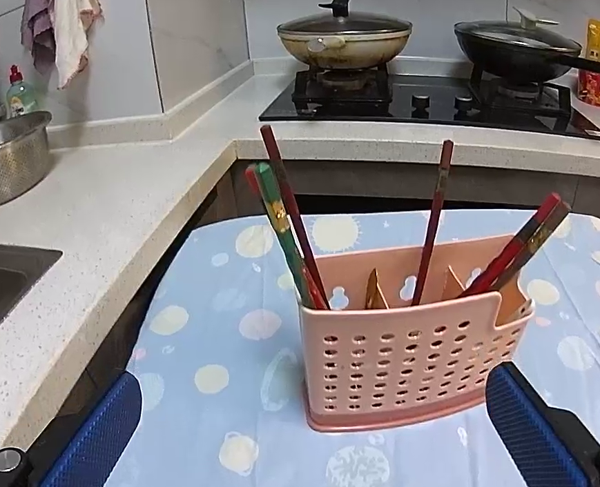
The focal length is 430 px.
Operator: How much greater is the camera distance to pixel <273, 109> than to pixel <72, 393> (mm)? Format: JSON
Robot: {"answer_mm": 529}
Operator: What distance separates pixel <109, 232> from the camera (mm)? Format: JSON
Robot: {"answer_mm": 527}
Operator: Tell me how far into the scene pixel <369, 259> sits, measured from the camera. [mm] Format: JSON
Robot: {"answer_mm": 317}
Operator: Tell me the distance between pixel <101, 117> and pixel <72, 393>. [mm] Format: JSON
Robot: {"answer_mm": 640}
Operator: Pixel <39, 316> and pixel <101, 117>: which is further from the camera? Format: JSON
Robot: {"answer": "pixel <101, 117>"}
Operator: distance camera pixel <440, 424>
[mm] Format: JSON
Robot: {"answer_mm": 337}
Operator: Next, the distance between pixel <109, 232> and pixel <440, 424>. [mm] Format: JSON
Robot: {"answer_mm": 458}
